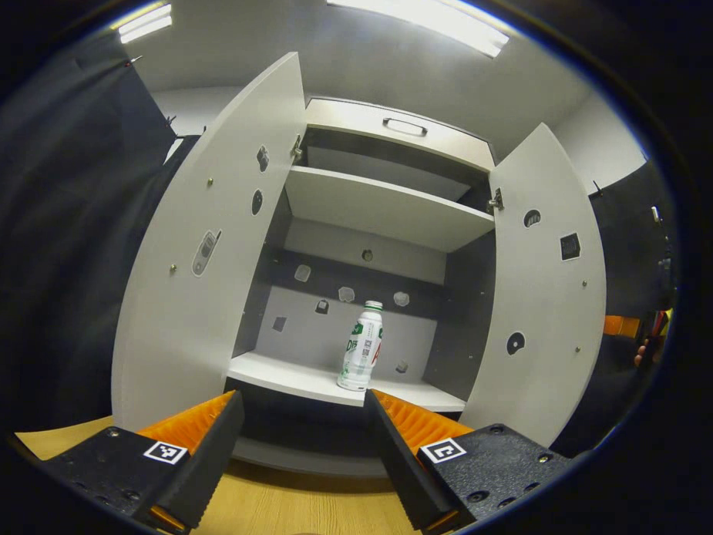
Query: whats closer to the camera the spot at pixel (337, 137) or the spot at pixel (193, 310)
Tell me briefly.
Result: Going with the spot at pixel (193, 310).
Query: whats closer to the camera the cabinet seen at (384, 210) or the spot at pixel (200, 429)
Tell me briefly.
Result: Going with the spot at pixel (200, 429).
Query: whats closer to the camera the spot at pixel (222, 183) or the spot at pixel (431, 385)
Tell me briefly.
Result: Going with the spot at pixel (222, 183).
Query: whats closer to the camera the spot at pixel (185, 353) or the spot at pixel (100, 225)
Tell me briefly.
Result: Going with the spot at pixel (185, 353).
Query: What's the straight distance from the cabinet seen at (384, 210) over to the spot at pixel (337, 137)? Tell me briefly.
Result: About 9.3 inches, straight-line.
